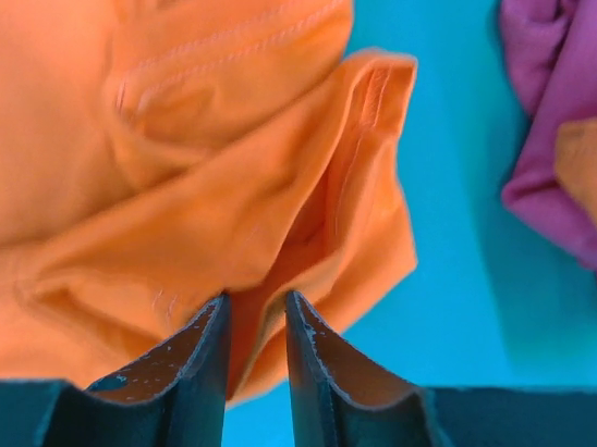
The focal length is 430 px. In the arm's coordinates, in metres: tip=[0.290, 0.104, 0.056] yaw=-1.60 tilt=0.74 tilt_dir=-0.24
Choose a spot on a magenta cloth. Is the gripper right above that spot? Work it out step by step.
Magenta cloth: at (558, 22)
Spot straight below the gripper: (250, 288)
Error right in the image ~ 0.134 m
Error up in the image ~ 0.109 m
Image right, in the arm's axes = (cos(yaw), sin(yaw)) = (cos(-1.60), sin(-1.60)) = (-0.029, -1.000)
Image up, in the arm's axes = (-sin(yaw), cos(yaw)) = (1.000, -0.029)
Move = error right * image right + error up * image up = 0.134 * (-0.029, -1.000) + 0.109 * (1.000, -0.029) = (0.105, -0.137) m
New position = tip + move = (0.290, 0.104) + (0.105, -0.137) = (0.395, -0.033) m
Distance to move = sqrt(0.105**2 + (-0.137)**2) = 0.173 m
Lined up (within 0.02 m)? 0.173 >= 0.02, so no
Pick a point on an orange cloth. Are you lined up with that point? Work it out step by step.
Orange cloth: at (151, 146)
Spot straight below the gripper: (250, 288)
Error right in the image ~ -0.036 m
Error up in the image ~ 0.053 m
Image right, in the arm's axes = (cos(yaw), sin(yaw)) = (cos(-1.60), sin(-1.60)) = (-0.029, -1.000)
Image up, in the arm's axes = (-sin(yaw), cos(yaw)) = (1.000, -0.029)
Move = error right * image right + error up * image up = -0.036 * (-0.029, -1.000) + 0.053 * (1.000, -0.029) = (0.054, 0.034) m
New position = tip + move = (0.290, 0.104) + (0.054, 0.034) = (0.344, 0.138) m
Distance to move = sqrt(0.054**2 + 0.034**2) = 0.064 m
Lined up (within 0.02 m)? 0.064 >= 0.02, so no
